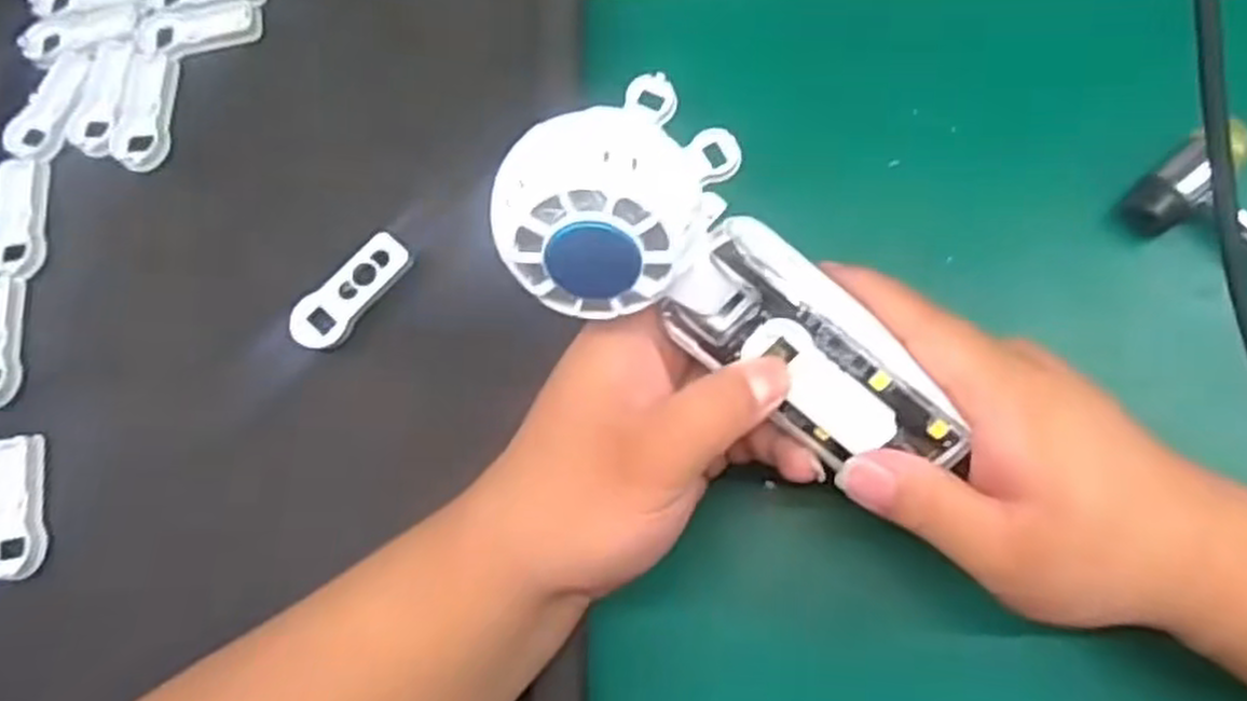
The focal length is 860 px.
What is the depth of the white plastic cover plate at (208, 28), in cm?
41.3
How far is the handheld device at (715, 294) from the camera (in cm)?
27.4
